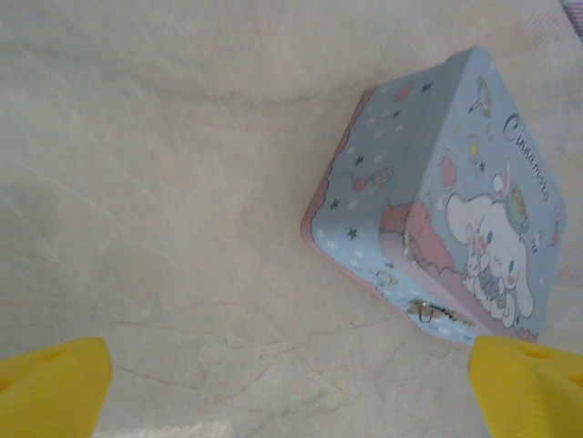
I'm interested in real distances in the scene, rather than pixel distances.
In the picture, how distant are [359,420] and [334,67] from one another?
23.8cm

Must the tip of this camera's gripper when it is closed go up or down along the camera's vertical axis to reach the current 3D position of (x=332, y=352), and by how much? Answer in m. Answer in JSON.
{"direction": "down", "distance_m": 0.050}

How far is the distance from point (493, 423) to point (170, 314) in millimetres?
133

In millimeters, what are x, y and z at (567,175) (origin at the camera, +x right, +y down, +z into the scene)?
(402, -64, 507)

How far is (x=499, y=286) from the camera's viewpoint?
0.209m

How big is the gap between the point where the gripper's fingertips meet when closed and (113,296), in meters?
0.096

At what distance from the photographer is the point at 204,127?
0.578 ft

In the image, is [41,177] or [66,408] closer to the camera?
[66,408]

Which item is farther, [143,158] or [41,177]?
[143,158]

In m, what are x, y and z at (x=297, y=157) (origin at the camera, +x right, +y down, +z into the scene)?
(0.007, -0.037, 0.211)

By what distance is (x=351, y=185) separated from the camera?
7.72 inches

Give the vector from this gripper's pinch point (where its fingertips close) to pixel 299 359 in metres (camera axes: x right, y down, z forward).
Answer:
(0.007, 0.048, 0.122)

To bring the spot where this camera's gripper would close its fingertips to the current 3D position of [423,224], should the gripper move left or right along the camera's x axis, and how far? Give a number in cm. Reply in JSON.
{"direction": "right", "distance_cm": 6.0}

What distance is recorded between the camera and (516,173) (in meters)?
0.216

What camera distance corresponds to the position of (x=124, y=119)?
154 millimetres

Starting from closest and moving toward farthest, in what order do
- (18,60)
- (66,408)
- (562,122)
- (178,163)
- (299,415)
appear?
(66,408)
(18,60)
(178,163)
(299,415)
(562,122)

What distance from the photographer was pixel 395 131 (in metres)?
0.193

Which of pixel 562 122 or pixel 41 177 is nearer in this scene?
pixel 41 177

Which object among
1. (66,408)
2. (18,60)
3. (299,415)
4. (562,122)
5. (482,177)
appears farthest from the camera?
(562,122)

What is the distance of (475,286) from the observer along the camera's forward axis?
19.0 centimetres

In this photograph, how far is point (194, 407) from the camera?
0.574 feet

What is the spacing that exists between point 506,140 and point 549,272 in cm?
11.2

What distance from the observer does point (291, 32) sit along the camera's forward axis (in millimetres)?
207

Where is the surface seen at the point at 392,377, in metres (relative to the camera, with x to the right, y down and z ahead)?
(0.080, 0.119, 0.269)

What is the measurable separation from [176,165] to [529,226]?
0.725 feet

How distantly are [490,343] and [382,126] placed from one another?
147 mm

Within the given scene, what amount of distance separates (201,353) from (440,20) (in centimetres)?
32.0
